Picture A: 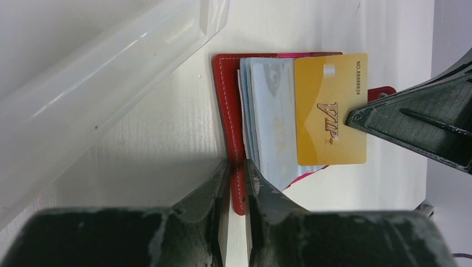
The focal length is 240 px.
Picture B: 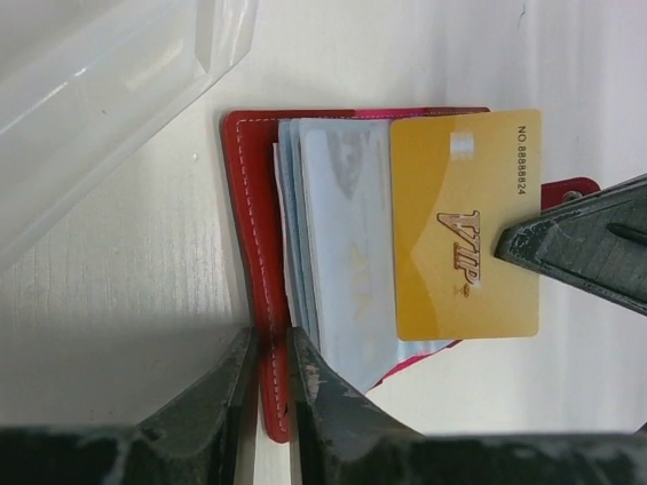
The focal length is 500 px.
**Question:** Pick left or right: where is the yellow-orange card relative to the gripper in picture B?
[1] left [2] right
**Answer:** 2

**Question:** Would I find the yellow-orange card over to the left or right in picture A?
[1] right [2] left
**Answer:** 1

